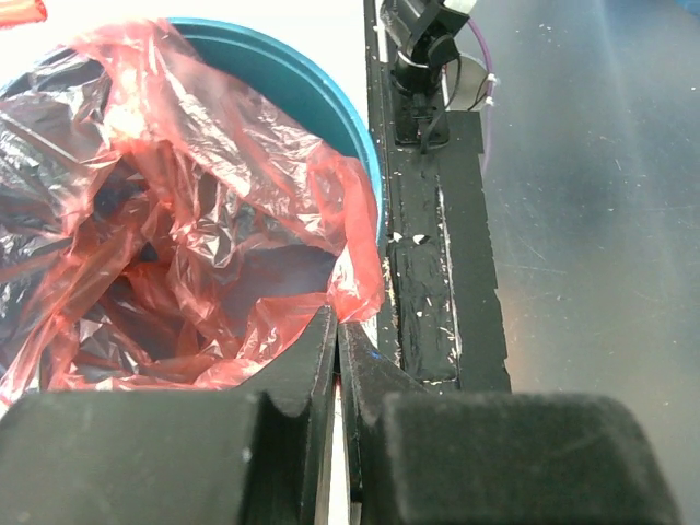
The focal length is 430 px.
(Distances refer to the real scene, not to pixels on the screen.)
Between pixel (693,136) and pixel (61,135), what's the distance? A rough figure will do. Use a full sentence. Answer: The vector from pixel (693,136) to pixel (61,135) has a length of 72 centimeters.
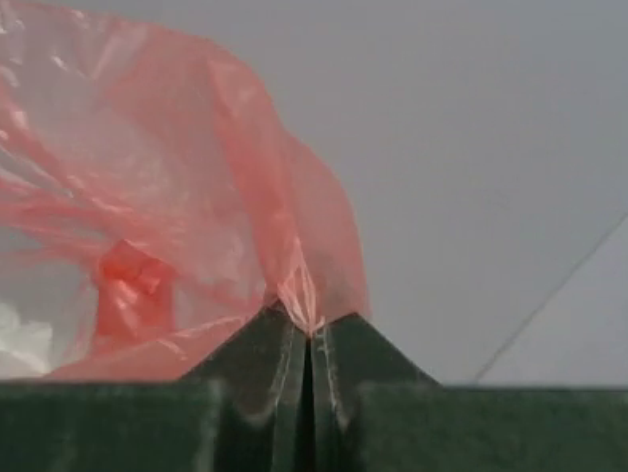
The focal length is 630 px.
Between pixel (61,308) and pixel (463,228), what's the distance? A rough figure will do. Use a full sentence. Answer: The vector from pixel (61,308) to pixel (463,228) has a length of 41 centimeters.
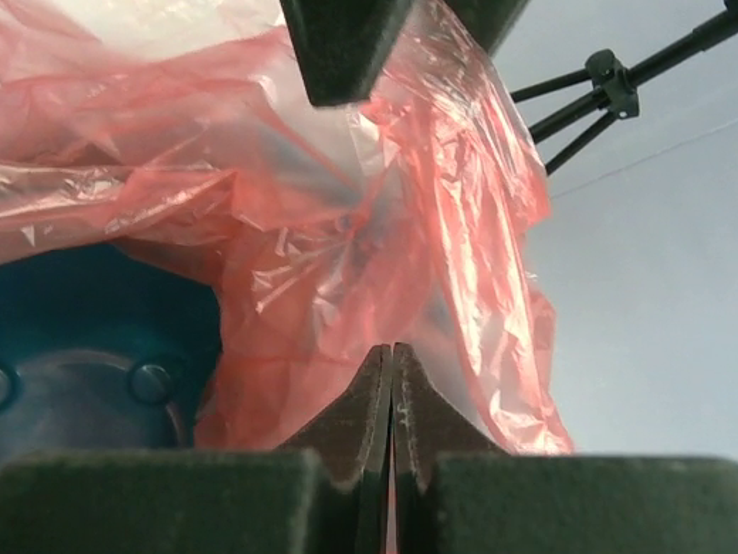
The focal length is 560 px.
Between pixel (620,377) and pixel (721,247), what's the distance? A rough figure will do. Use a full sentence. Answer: The vector from pixel (620,377) to pixel (721,247) has a length of 19 centimeters.
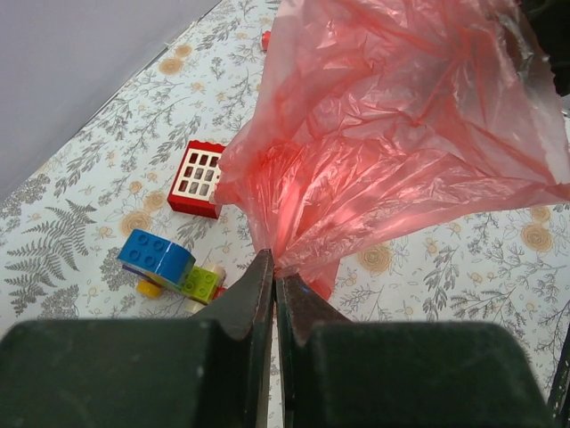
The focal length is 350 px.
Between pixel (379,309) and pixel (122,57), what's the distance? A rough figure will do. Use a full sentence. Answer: The vector from pixel (379,309) to pixel (122,57) has a length of 55 centimeters.
